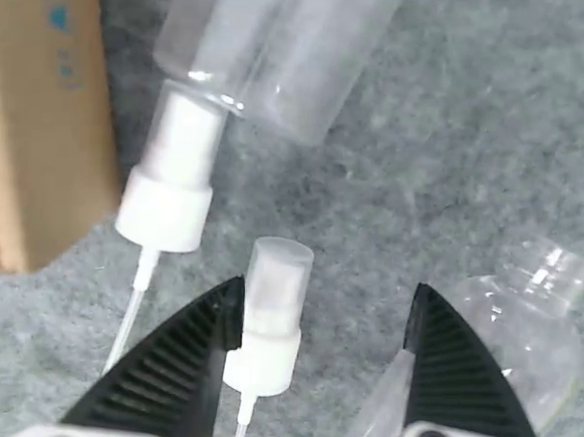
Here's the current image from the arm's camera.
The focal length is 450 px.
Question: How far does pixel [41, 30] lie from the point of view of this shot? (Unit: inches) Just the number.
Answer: 3

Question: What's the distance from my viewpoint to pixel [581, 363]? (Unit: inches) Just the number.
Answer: 6

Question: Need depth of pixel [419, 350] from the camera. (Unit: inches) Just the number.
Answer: 4

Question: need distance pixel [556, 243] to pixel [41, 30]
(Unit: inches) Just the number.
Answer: 6

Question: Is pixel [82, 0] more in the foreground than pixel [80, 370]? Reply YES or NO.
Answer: YES

